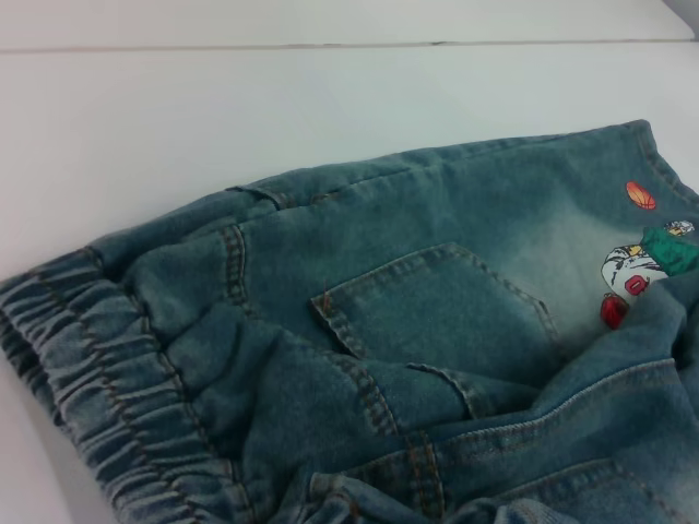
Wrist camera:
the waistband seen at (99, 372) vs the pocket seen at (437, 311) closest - The waistband.
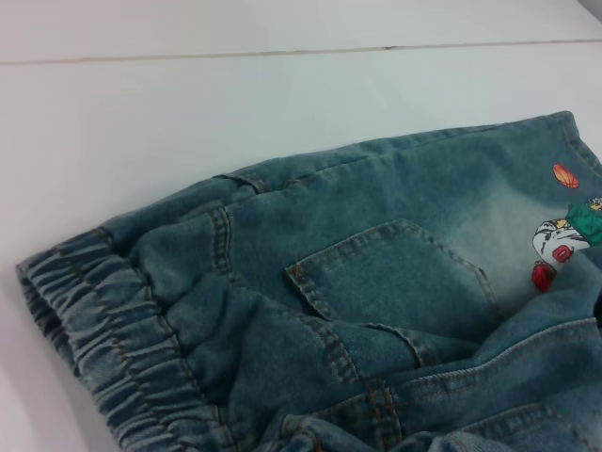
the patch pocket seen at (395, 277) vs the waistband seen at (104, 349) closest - The waistband.
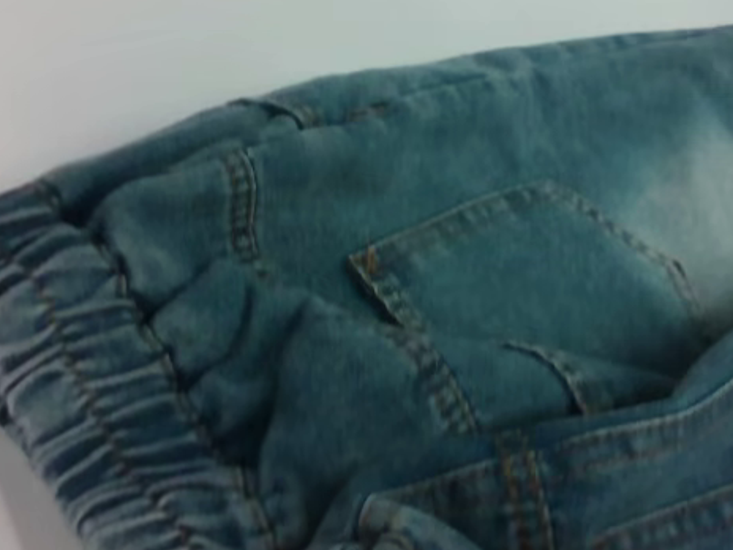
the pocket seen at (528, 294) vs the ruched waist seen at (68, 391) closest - The ruched waist.
